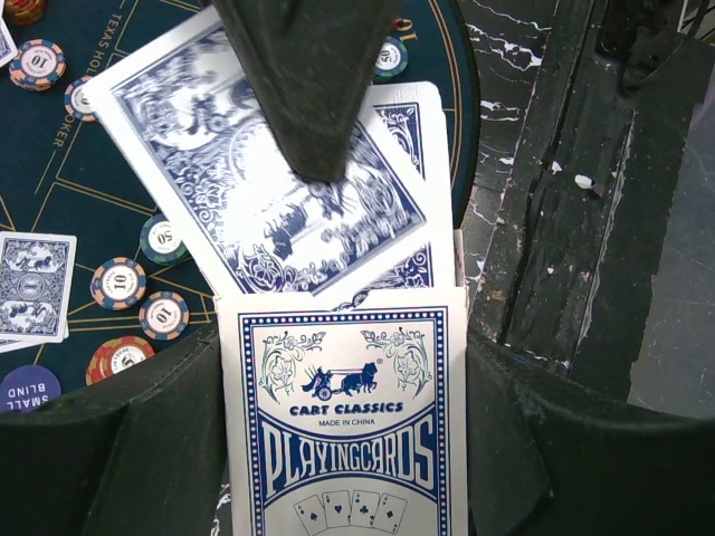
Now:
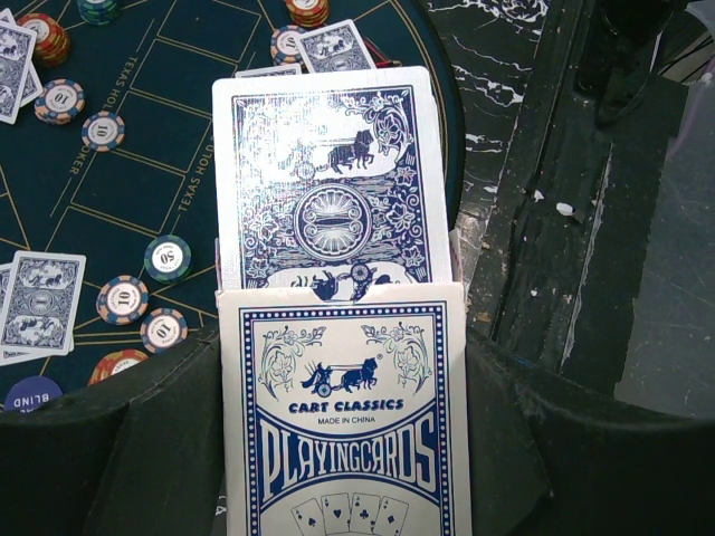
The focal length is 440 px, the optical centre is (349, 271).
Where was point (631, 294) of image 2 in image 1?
[650, 270]
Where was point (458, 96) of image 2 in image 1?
[473, 59]
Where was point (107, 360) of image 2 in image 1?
[106, 347]
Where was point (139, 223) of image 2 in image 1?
[132, 201]
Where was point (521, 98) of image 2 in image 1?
[539, 61]
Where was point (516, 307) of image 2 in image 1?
[532, 285]
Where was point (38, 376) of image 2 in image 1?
[32, 365]
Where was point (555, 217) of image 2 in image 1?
[574, 190]
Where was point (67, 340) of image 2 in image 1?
[61, 326]
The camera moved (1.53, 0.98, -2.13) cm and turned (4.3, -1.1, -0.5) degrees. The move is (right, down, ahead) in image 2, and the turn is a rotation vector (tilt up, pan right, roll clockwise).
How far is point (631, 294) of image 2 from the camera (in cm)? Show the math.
Same point in image 1: (650, 270)
Lens distortion: small
With the camera's turn undone = (650, 270) rotated by (-4.3, 1.1, 0.5) degrees = (663, 306)
Parallax in x = 663 − 631 = 32 px
Pixels from centre = 663 − 349 = 314 px
Depth = (focal length × move right − pixels from centre × move ahead) / parallax = (440 × 1.53 − 314 × (-2.13)) / 32 = (673.2 − (-668.82)) / 32 = 1342.02 / 32 = 41.9 cm
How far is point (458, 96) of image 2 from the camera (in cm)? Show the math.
Same point in image 1: (473, 59)
Lens distortion: small
With the camera's turn undone = (473, 59) rotated by (-4.3, 1.1, 0.5) degrees = (480, 98)
Parallax in x = 480 − 458 = 22 px
Pixels from centre = 480 − 349 = 131 px
Depth = (focal length × move right − pixels from centre × move ahead) / parallax = (440 × 1.53 − 131 × (-2.13)) / 22 = (673.2 − (-279.03)) / 22 = 952.23 / 22 = 43.3 cm
